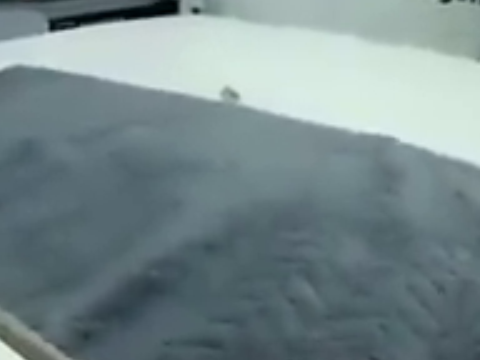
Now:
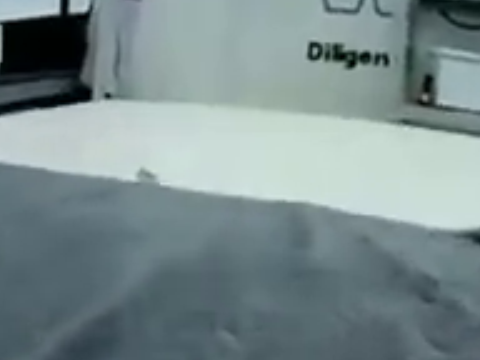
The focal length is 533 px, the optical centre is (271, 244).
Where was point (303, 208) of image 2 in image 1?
[389, 145]
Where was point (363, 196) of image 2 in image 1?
[456, 139]
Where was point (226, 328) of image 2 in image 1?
[303, 277]
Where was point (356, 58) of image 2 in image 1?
out of view
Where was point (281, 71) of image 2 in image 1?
out of view
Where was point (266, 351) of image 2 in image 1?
[344, 308]
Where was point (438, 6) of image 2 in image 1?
out of view
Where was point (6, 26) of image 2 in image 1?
out of view
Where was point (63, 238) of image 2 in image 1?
[136, 160]
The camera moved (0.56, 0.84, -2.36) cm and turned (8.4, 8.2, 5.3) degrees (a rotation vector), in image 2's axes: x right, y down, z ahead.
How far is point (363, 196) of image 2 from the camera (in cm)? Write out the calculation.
Same point in image 1: (456, 139)
Lens distortion: too large to triangulate
Estimated depth ≈ 53.9 cm
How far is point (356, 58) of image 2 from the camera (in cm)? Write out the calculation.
Same point in image 1: out of view, so can't triangulate
Estimated depth ≈ 274.4 cm
